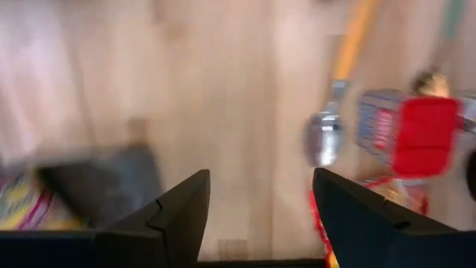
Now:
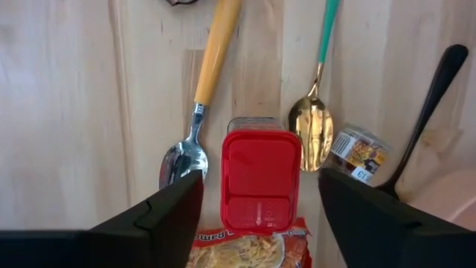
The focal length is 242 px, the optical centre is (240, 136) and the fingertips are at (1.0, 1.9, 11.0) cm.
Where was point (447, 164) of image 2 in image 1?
out of view
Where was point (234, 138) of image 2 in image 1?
[410, 104]
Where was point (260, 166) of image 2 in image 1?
[429, 124]
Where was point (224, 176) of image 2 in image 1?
[395, 135]
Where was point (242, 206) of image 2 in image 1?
[414, 154]
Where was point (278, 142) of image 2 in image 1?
[445, 106]
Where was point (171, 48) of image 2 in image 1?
[314, 35]
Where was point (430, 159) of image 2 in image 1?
out of view
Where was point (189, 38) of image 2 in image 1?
[329, 25]
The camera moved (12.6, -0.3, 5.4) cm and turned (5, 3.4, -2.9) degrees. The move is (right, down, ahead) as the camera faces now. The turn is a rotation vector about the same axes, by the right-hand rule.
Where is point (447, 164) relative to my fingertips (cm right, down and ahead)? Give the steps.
In image 1: out of view, so can't triangulate
Depth ≈ 22.9 cm
Right of the camera ≈ 19.9 cm
Down from the camera ≈ 2.7 cm
Offset = (right, down, depth) - fingertips = (19.9, 2.7, 22.9) - (1.0, 1.9, 11.0) = (18.9, 0.8, 11.9) cm
Between the fingers? no
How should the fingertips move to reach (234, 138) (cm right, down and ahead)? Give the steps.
In image 1: (410, 104)
Lens distortion: small
Corrected for the turn = (410, 104) rotated by (-5, -3.4, 2.9) degrees = (389, 134)
Disparity in x = 389 - 234 = 155 px
Pixels from centre = 389 - 240 = 149 px
Depth = (focal length · move right - pixels from centre · move ahead) / disparity = (242 · 12.6 - 149 · 5.4) / 155 = (3049.2 - 804.6) / 155 = 2244.6 / 155 = 14.5 cm
Right of the camera = (x - centre x) · depth / focal length = (234 - 240) · 14.5 / 242 = -0.4 cm
Down from the camera = (y - centre y) · depth / focal length = (138 - 136) · 14.5 / 242 = 0.1 cm
Offset = (right, down, depth) - fingertips = (-0.4, 0.1, 14.5) - (1.0, 1.9, 11.0) = (-1.4, -1.8, 3.5) cm
Between the fingers? no
